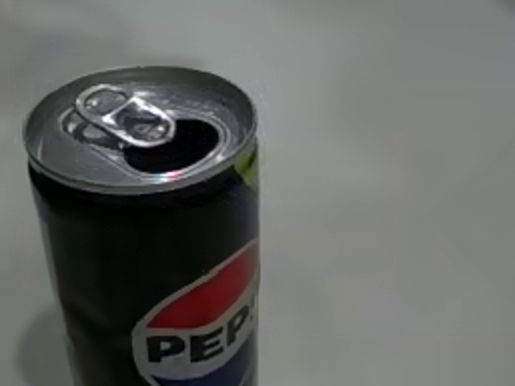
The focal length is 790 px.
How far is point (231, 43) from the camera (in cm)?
43.2
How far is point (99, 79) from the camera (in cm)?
18.8
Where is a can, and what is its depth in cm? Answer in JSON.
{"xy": [147, 271], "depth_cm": 16.6}
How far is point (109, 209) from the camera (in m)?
0.157
